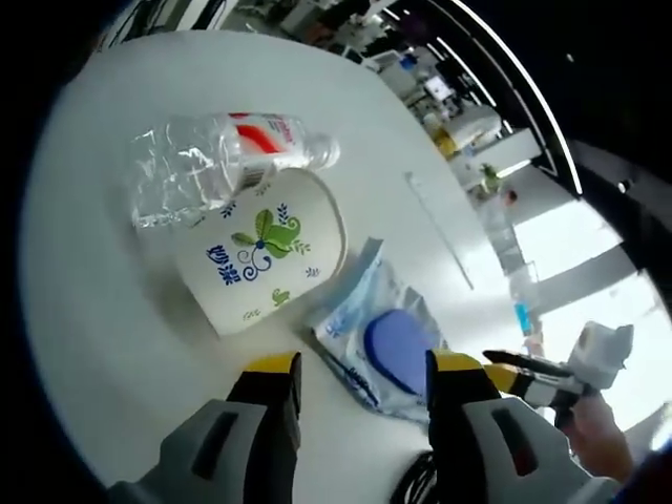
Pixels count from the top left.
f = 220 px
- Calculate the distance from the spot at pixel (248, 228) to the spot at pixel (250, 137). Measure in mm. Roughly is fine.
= 60
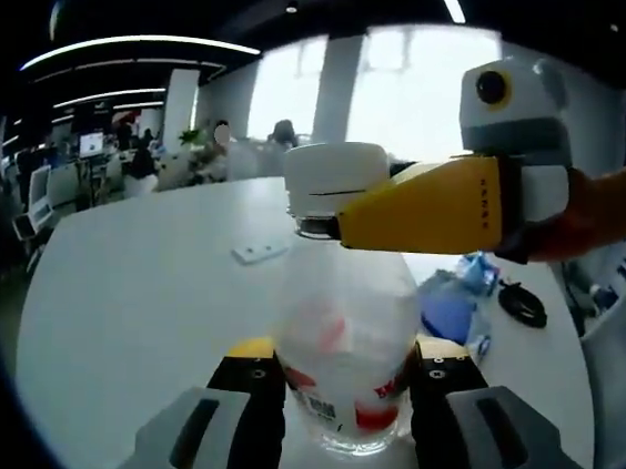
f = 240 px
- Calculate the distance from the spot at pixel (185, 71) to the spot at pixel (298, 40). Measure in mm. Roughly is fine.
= 2833
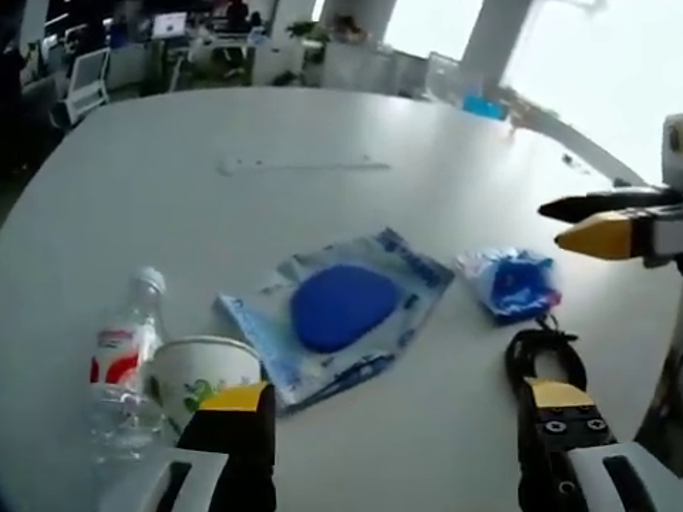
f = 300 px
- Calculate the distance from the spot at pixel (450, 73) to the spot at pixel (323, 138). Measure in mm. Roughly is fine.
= 1544
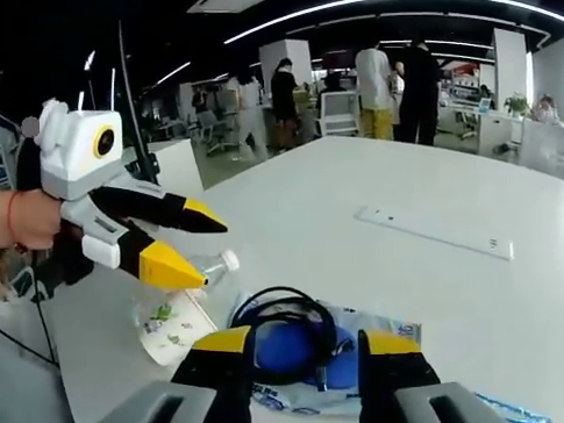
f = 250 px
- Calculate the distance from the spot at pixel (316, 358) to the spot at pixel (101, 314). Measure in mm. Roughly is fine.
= 357
